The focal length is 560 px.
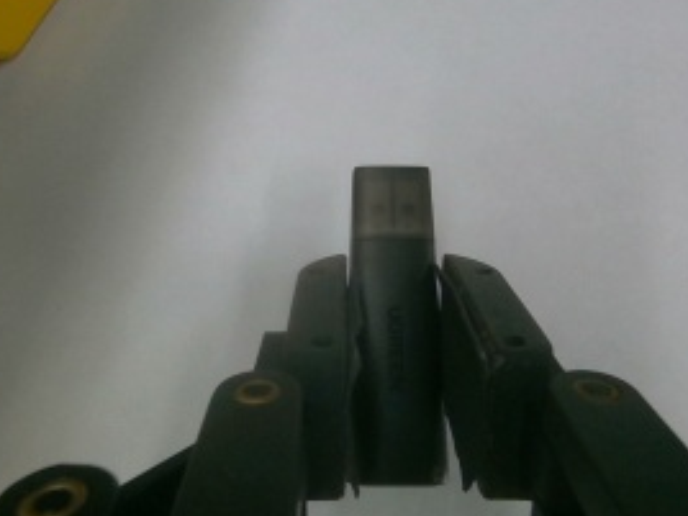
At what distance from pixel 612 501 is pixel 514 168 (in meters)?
0.127

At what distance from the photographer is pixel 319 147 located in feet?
0.541

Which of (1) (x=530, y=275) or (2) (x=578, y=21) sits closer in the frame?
(1) (x=530, y=275)

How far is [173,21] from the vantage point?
0.179 m

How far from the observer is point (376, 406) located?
8.5cm

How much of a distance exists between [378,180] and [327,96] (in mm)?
83

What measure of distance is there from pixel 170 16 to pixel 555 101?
126 millimetres

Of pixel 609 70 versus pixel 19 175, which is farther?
pixel 609 70

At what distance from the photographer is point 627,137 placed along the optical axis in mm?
173

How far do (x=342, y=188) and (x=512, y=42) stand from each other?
0.080 m

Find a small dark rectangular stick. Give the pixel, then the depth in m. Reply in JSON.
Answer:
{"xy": [391, 335], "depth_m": 0.089}

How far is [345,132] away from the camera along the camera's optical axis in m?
0.167

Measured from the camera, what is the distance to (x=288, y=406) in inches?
2.54

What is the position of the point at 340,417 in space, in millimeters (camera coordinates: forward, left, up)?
(71, 1, -20)

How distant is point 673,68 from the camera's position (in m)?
0.185

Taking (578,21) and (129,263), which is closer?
(129,263)

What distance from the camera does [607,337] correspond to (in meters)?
0.148

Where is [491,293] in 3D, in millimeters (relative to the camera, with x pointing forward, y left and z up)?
(86, -23, -6)
